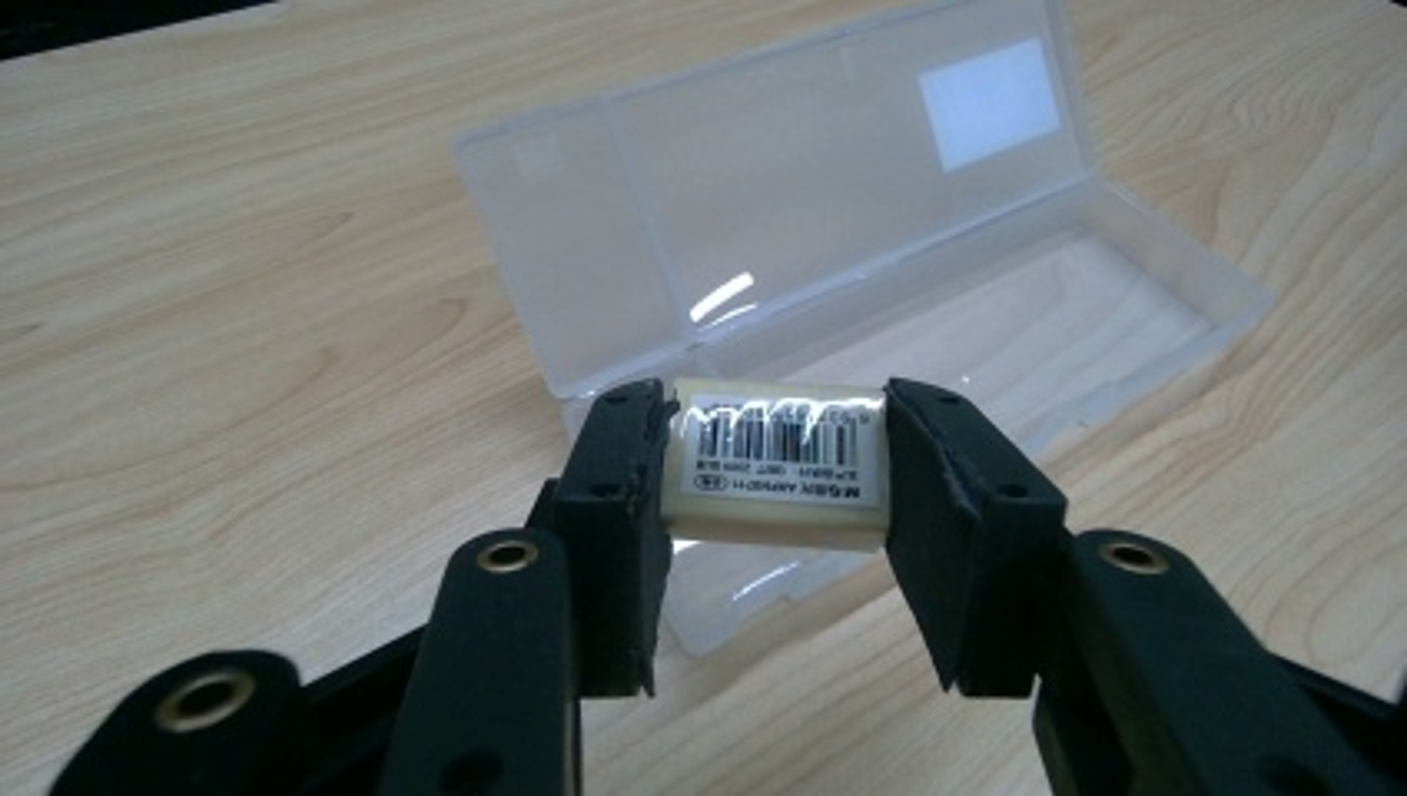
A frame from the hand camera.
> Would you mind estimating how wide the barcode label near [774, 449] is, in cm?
Measured across, the barcode label near [774, 449] comes to 1.3 cm.
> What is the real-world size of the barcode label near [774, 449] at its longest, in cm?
The span of the barcode label near [774, 449] along its longest direction is 2.5 cm.
